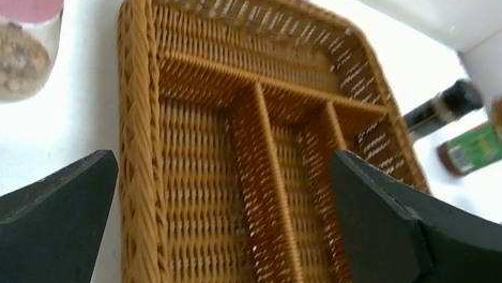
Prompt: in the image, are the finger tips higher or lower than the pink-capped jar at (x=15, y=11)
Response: Lower

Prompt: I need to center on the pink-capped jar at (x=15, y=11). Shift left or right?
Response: Left

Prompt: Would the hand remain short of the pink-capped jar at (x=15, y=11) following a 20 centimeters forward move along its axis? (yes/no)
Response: No

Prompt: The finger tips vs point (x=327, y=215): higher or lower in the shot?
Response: Higher

